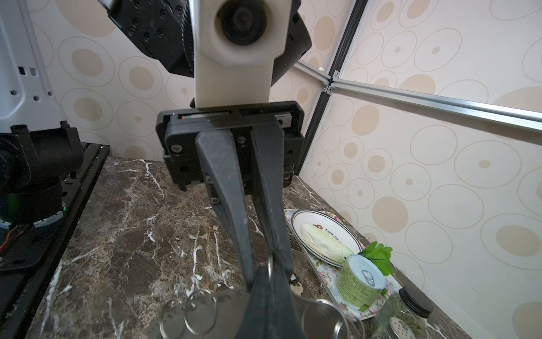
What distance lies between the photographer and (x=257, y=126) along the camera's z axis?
4.77 inches

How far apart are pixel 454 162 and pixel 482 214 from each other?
12.5 centimetres

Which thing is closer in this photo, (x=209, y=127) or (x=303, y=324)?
(x=303, y=324)

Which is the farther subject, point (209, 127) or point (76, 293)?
point (76, 293)

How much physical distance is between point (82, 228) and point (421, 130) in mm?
816

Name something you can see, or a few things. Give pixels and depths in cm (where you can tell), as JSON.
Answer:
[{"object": "white plate", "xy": [295, 217], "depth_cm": 54.2}, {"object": "small pale key", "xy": [294, 287]}]

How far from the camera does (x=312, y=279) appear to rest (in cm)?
39.4

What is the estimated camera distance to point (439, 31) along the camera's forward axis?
20.87 inches

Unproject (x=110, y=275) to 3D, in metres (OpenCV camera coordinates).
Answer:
(-0.232, 0.147, 0.274)

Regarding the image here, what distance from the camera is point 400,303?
298 millimetres

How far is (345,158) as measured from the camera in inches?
29.68

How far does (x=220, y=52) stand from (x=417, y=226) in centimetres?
66.9

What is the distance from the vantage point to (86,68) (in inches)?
18.85

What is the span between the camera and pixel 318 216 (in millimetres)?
586

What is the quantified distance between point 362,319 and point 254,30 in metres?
0.435

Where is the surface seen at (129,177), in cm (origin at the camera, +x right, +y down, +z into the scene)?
(-35.7, 2.4, 47.6)

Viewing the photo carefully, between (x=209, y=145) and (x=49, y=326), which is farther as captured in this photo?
(x=49, y=326)

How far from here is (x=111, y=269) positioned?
0.926 feet
